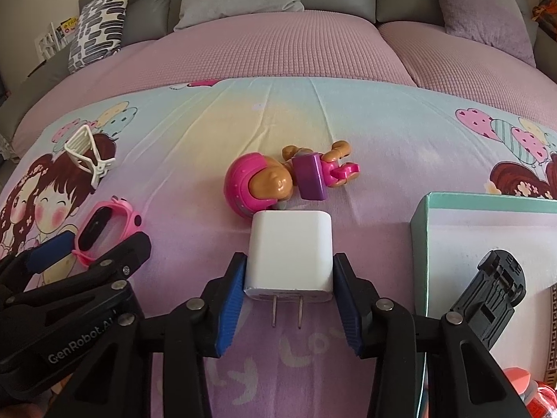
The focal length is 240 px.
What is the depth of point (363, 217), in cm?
14.2
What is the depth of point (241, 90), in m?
0.245
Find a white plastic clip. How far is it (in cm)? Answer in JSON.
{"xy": [97, 169], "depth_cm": 17.0}
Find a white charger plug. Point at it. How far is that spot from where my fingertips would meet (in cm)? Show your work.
Where the fingertips would meet: at (288, 262), depth ≈ 12.9 cm
White charger plug: at (290, 250), depth ≈ 11.1 cm
Forward = object depth - fingertip depth = 11.1 - 12.9 = -1.8 cm
Right of the fingertips ≈ 0.0 cm
Down from the fingertips ≈ -1.1 cm
Total distance = √(forward² + right² + down²) = √((-1.8)² + 0.0² + (-1.1)²) = 2.1 cm
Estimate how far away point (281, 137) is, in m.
0.188
